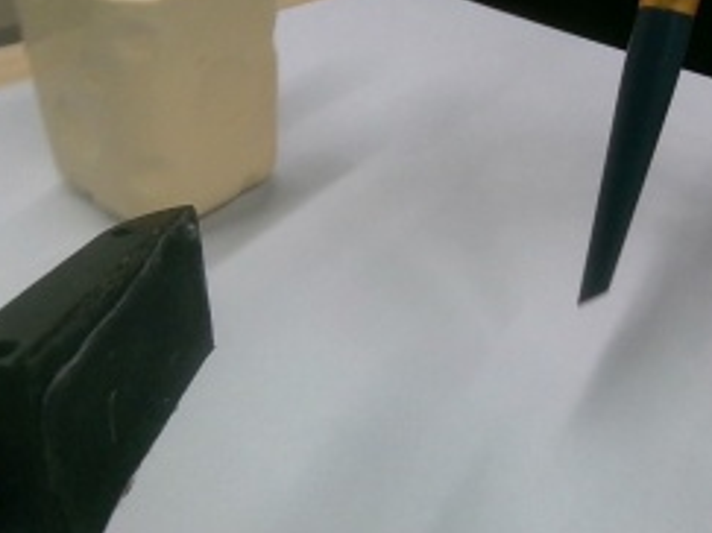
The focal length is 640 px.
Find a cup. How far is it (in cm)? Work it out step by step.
Location: (150, 68)
Opposite edges: (33, 79), (276, 61)
Span in the image = √((276 − 33)² + (79 − 61)²) = 244 px
Actual span ≈ 9.7 cm
Distance = focal length × actual span ÷ span in the image = 640 × 9.7 ÷ 244 = 25.4 cm
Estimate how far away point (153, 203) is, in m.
0.27
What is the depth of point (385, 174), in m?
0.35
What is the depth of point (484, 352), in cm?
25.2
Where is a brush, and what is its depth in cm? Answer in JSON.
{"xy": [646, 86], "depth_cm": 18.9}
